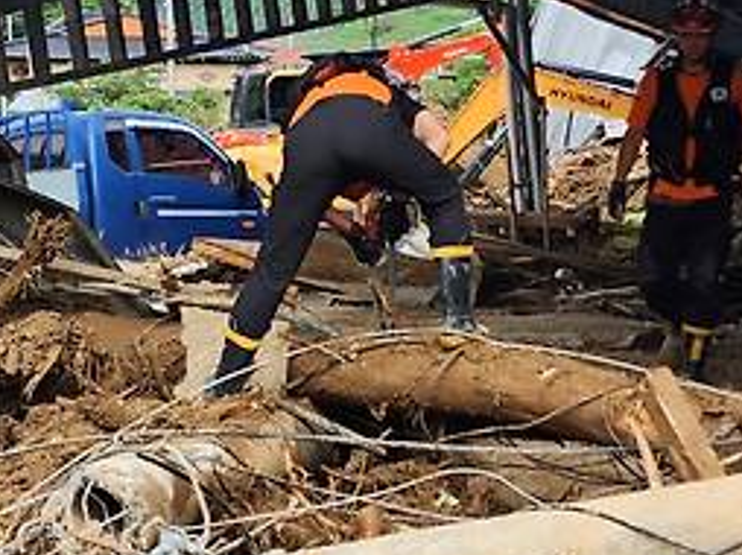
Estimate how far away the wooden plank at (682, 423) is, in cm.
383.8
